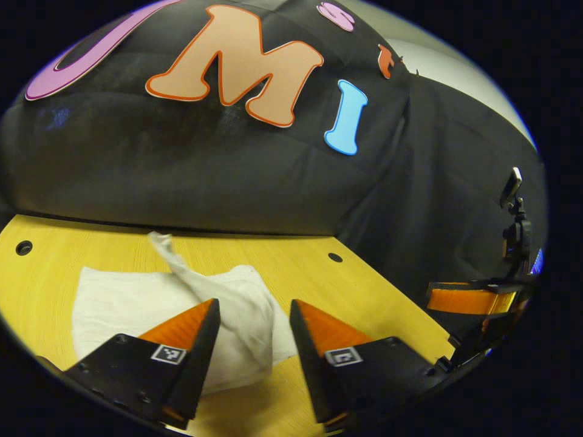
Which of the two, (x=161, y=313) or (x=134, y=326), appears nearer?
(x=134, y=326)

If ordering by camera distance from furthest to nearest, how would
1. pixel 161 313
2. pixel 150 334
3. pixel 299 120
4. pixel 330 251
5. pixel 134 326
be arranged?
pixel 330 251 → pixel 299 120 → pixel 161 313 → pixel 134 326 → pixel 150 334

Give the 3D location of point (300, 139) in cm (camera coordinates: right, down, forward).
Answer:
(2.7, -20.4, 41.0)

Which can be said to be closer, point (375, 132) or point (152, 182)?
point (152, 182)

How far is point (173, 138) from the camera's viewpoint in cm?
25.8

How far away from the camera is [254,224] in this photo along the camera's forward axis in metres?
0.465

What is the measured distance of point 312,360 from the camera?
73mm

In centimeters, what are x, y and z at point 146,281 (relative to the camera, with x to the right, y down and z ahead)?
(-22.3, 11.4, 22.8)

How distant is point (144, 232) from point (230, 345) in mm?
329

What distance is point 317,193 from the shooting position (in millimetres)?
530

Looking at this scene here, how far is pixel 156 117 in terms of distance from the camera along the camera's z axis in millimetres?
219

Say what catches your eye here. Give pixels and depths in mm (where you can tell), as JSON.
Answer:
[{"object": "off-white trousers", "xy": [132, 303], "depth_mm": 178}, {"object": "wooden table", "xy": [356, 291]}]

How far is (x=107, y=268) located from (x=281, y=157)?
17.17 inches

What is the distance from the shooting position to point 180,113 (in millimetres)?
239

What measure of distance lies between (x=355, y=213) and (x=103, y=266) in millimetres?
764

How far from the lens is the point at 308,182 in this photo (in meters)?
0.493

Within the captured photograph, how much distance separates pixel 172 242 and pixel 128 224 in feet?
0.414

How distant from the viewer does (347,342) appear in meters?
0.082
